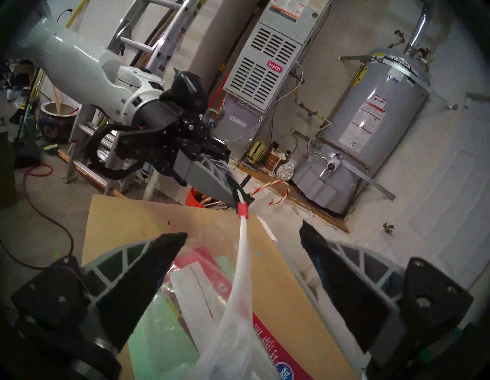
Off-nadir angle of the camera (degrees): 64 deg
